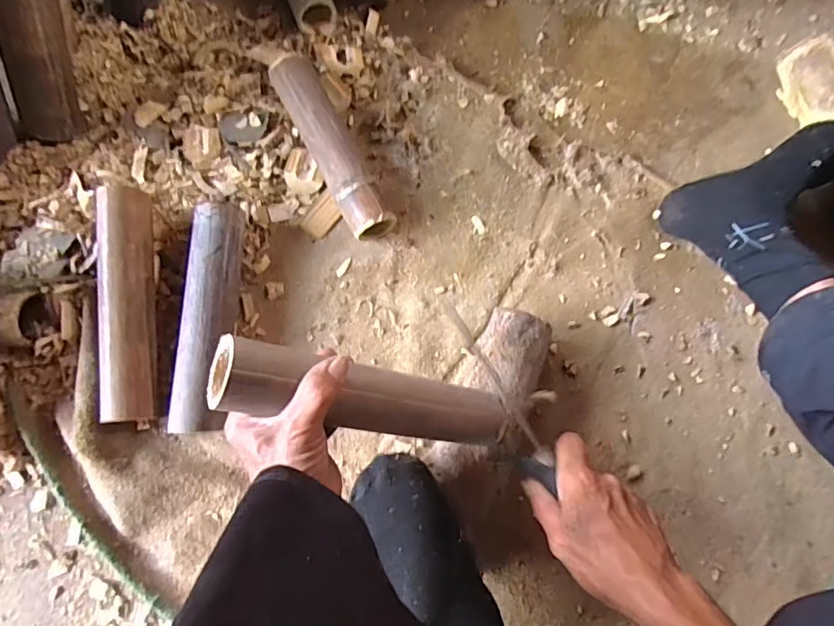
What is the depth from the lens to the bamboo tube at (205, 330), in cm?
58.3
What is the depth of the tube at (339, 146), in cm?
64.7
